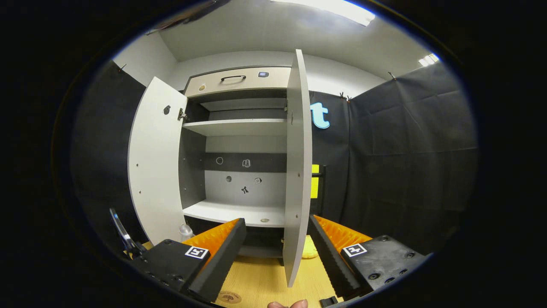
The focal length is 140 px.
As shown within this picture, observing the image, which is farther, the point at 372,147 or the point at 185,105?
the point at 372,147

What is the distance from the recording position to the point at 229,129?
641 millimetres

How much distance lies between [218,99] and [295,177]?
59.0 centimetres

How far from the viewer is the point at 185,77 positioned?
1.614 meters

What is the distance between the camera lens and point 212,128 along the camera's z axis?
23.56 inches

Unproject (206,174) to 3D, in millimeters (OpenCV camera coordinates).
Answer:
(-420, 120, 774)

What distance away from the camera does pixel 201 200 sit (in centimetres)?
69.7

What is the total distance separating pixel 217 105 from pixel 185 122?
238 millimetres

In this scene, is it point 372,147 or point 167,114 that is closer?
point 167,114

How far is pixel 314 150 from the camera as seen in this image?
1140 mm

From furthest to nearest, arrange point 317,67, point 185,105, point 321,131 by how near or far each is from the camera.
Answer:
point 317,67 > point 321,131 > point 185,105

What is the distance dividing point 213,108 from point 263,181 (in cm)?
59.5

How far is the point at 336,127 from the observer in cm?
116.7

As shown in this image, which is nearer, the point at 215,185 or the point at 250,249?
the point at 250,249

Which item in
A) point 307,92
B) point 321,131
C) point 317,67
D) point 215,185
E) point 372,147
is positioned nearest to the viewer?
point 307,92

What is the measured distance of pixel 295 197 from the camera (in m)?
0.296

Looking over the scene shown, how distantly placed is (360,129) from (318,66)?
1.577 m

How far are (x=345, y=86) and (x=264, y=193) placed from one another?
209.7cm

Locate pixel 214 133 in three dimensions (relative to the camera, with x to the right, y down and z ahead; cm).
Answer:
(-34.5, -15.5, 72.7)

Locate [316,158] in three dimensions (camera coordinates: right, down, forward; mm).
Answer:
(367, 15, 1136)

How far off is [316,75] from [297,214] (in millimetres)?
2181

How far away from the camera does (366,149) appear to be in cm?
93.3

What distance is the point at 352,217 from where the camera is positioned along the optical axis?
38.28 inches
